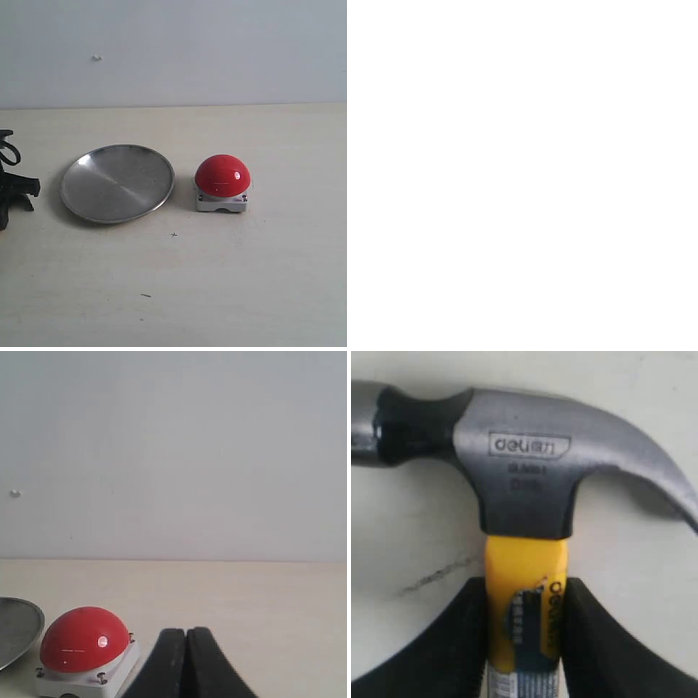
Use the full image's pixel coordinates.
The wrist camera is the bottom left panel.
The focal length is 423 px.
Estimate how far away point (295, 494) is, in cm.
65.5
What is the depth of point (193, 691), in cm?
9.4
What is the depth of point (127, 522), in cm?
72.6
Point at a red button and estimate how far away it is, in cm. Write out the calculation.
Pixel: (84, 642)
Edge pixels: (40, 648), (137, 660)
Size in pixels = sqrt((137 - 40)^2 + (660 - 648)^2) = 98 px
Physical size: about 10.2 cm
Distance = focal length * physical size / size in pixels = 423 * 10.2 / 98 = 44.0 cm
